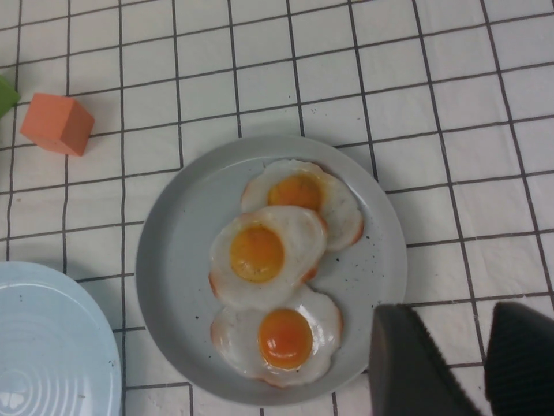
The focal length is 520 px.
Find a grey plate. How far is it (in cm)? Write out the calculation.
Position in the image: (362, 275)
Edge pixels: (203, 389), (334, 149)
Apparent size = √((334 - 203)² + (389 - 149)²) = 273 px
True size ≈ 18.7 cm
Depth = focal length · true size / apparent size = 520 · 18.7 / 273 = 35.6 cm
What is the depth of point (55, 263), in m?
0.41
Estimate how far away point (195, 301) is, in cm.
37.5
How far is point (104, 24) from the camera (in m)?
0.46
